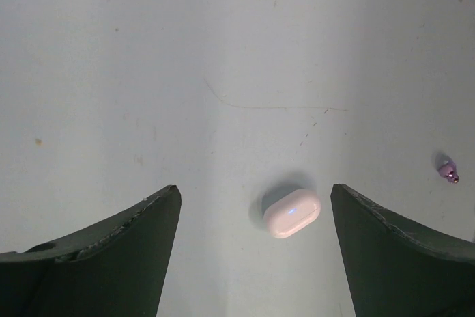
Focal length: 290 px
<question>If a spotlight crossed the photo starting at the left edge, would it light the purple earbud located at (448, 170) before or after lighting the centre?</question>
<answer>after</answer>
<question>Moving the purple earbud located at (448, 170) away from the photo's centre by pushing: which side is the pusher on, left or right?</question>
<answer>left</answer>
